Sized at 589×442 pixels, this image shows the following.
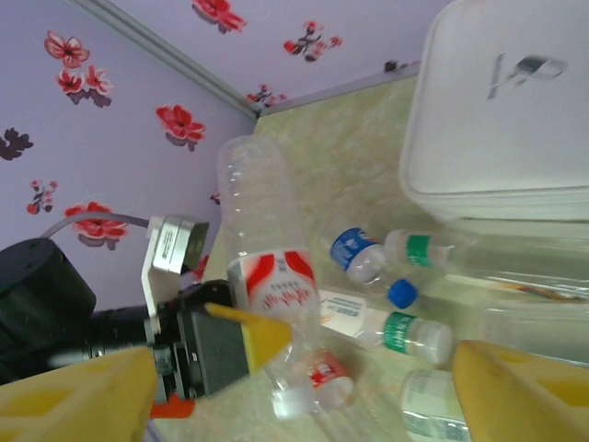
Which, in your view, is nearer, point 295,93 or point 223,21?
point 223,21

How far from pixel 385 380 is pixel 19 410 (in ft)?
1.32

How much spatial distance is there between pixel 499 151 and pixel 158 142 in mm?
671

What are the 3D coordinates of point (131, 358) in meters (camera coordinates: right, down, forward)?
(-0.039, 0.032, 0.083)

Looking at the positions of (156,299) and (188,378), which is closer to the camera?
(188,378)

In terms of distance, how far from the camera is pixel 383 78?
1.990 ft

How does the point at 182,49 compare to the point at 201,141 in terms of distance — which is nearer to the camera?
the point at 182,49

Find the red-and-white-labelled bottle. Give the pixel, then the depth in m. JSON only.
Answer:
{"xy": [271, 281], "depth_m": 0.270}

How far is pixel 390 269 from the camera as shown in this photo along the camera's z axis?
0.43 m

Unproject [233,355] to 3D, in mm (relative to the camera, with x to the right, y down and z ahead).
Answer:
(-43, 91, 241)

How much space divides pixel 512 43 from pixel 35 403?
0.43 meters

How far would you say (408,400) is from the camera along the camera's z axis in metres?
0.32

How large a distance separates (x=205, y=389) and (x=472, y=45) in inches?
16.01

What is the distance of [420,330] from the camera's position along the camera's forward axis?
0.35m

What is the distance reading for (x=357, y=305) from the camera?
40.0cm

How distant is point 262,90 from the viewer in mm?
805

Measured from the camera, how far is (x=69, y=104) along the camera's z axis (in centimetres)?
66.2

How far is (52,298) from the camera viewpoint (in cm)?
24.7
